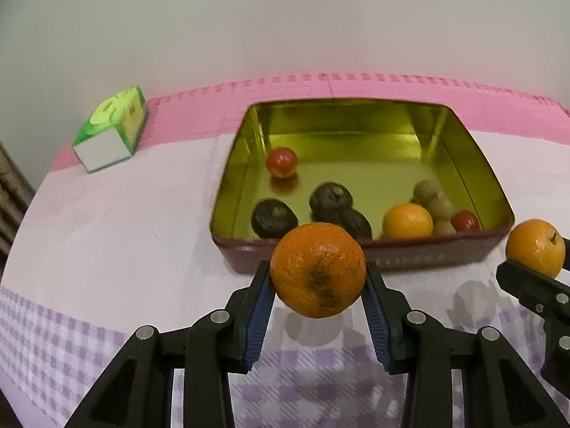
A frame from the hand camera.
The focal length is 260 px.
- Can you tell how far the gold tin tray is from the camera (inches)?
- Estimated at 11.5 in.
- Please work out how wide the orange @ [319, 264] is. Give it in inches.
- I'd estimate 1.6 in.
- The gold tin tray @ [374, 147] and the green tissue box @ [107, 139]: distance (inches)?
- Estimated: 14.3 in.
